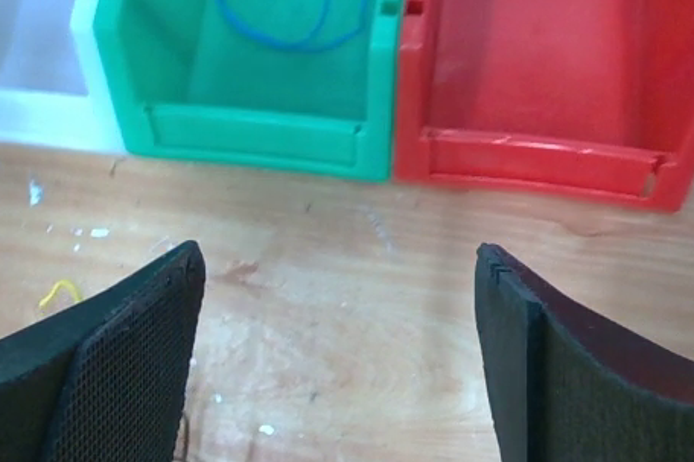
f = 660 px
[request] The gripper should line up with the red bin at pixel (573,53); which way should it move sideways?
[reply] right
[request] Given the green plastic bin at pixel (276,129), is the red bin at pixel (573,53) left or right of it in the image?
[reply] right
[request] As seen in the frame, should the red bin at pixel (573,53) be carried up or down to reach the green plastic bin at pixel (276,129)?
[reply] down
